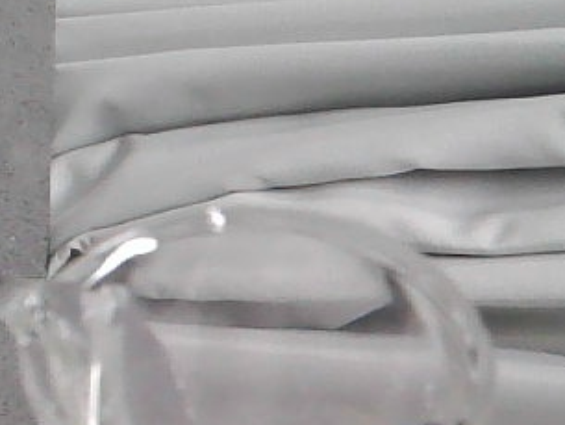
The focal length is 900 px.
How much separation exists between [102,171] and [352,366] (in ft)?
1.695

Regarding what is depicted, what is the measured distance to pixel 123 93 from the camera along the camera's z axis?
61.1 cm

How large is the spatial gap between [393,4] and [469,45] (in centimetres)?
5.4

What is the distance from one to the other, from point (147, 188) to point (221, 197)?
56 millimetres

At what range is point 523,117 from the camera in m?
0.535

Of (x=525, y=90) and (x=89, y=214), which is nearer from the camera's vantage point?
(x=525, y=90)

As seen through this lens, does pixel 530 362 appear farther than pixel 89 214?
No

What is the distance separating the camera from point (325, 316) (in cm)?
12.2

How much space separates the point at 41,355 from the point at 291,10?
0.505 m

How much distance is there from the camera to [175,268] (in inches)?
4.49

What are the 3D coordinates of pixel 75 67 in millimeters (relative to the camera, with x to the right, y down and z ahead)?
(-142, -99, 622)

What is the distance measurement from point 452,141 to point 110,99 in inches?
9.14

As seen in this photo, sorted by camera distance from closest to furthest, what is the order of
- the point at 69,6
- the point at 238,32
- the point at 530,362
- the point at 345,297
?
1. the point at 345,297
2. the point at 530,362
3. the point at 238,32
4. the point at 69,6

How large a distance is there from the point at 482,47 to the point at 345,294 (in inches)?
17.84

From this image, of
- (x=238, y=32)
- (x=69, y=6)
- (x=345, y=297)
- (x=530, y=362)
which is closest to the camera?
(x=345, y=297)

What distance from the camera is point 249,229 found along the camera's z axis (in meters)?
0.114

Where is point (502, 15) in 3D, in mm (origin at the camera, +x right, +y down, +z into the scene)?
(131, -117, 551)

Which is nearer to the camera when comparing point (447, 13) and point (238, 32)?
point (447, 13)

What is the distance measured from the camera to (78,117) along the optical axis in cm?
62.3

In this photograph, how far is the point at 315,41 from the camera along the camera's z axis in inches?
22.73

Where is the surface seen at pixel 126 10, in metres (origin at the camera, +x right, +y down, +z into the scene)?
(-0.107, -0.139, 0.629)

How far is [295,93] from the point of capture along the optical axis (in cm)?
58.9

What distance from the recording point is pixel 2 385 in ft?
1.845
